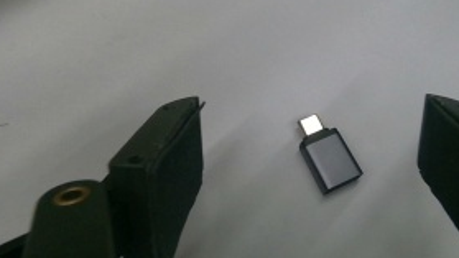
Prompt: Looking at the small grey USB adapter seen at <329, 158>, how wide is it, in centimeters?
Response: 1.4

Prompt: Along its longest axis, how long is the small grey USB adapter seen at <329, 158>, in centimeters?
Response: 2.7

